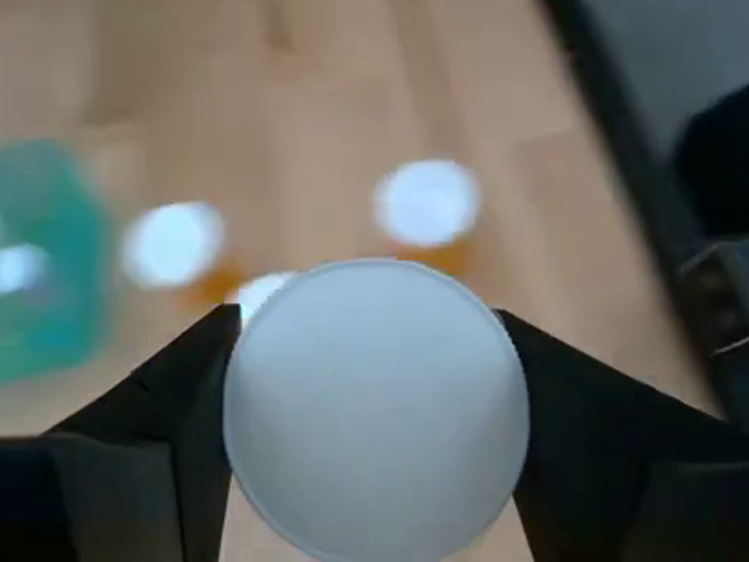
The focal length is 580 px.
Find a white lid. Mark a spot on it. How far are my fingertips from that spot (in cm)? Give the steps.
Where the fingertips would meet: at (370, 346), depth ≈ 11.0 cm
White lid: at (376, 421), depth ≈ 9.1 cm
Forward = object depth - fingertip depth = 9.1 - 11.0 = -1.9 cm
Right of the fingertips ≈ -0.1 cm
Down from the fingertips ≈ 0.9 cm
Distance = √(forward² + right² + down²) = √((-1.9)² + (-0.1)² + 0.9²) = 2.1 cm
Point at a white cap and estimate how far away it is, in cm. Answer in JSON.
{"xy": [173, 246], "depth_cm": 29.2}
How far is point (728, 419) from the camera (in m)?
0.280
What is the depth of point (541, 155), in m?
0.360
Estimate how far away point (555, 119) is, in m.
0.370
